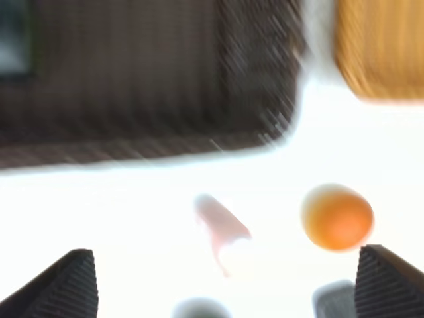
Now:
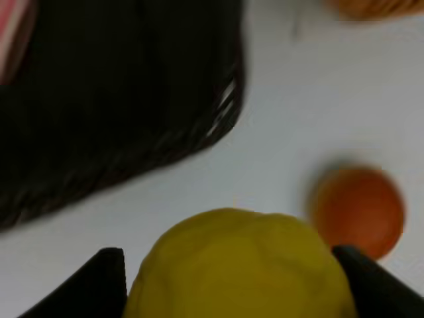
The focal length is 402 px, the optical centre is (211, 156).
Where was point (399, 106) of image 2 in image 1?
[386, 168]
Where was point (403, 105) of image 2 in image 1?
[389, 168]
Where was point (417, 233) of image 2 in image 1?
hidden
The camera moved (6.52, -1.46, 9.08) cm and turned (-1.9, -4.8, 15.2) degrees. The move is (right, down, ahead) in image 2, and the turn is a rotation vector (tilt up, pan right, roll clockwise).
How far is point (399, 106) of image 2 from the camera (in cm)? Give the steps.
Match in image 1: (386, 168)
Lens distortion: small
Corrected for the turn = (386, 168) rotated by (1.9, 4.8, -15.2) degrees = (423, 102)
Parallax in x = 423 - 399 = 24 px
Pixels from centre = 423 - 211 = 212 px
Depth = (focal length × move right - pixels from centre × move ahead) / parallax = (402 × 6.52 - 212 × 9.08) / 24 = (2621.04 - 1924.96) / 24 = 696.08 / 24 = 29.0 cm
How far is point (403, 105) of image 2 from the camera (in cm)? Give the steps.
Match in image 1: (389, 168)
Lens distortion: small
Corrected for the turn = (389, 168) rotated by (1.9, 4.8, -15.2) degrees = (426, 101)
Parallax in x = 426 - 403 = 23 px
Pixels from centre = 426 - 211 = 215 px
Depth = (focal length × move right - pixels from centre × move ahead) / parallax = (402 × 6.52 - 215 × 9.08) / 23 = (2621.04 - 1952.2) / 23 = 668.84 / 23 = 29.1 cm
